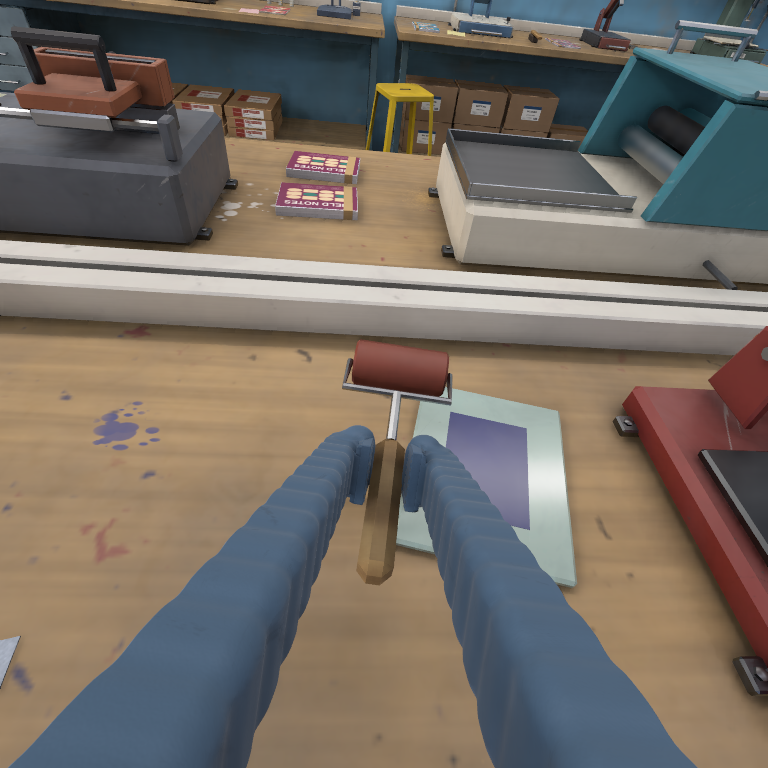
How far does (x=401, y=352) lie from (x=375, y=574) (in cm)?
17.9

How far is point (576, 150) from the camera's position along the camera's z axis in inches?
33.47

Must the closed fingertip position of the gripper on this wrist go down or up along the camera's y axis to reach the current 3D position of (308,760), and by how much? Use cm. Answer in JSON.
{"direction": "down", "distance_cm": 18.5}

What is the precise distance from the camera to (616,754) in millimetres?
65

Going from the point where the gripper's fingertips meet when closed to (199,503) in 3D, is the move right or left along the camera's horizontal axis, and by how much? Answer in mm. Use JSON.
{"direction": "left", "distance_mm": 170}

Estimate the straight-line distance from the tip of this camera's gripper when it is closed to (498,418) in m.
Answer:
0.219

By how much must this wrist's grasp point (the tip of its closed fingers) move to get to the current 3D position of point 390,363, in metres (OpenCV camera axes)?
(0.003, -0.074, 0.060)

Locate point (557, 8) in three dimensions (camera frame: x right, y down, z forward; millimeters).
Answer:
(1168, -2528, 2880)

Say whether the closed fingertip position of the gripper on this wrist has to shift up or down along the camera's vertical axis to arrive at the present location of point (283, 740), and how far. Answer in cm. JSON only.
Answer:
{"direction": "down", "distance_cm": 17.7}

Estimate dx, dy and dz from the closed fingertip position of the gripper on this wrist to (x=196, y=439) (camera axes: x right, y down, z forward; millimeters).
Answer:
(-193, -1, 136)

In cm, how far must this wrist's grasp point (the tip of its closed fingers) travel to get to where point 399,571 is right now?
12.1

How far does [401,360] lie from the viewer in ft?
1.177

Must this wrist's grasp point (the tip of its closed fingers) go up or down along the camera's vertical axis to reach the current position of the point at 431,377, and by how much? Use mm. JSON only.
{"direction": "up", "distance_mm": 63}

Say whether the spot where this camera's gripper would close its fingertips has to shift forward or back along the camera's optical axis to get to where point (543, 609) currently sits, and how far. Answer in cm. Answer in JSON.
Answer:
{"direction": "back", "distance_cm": 19.3}

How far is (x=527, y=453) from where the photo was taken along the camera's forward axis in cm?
44.7

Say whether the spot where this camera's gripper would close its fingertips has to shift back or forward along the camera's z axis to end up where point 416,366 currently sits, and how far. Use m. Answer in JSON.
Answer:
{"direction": "forward", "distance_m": 0.060}

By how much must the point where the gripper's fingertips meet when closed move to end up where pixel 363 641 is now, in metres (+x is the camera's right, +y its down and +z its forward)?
(-0.018, 0.138, 0.026)

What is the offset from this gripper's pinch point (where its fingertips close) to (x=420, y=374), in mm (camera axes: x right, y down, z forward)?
(28, -65, 60)
